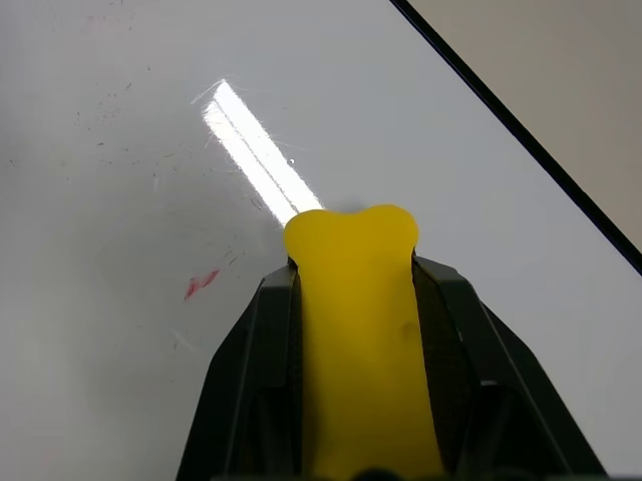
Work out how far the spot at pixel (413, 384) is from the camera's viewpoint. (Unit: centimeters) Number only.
8.1
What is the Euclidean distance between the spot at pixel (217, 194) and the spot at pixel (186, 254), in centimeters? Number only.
2.1
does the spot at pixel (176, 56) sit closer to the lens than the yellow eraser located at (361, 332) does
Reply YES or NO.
NO
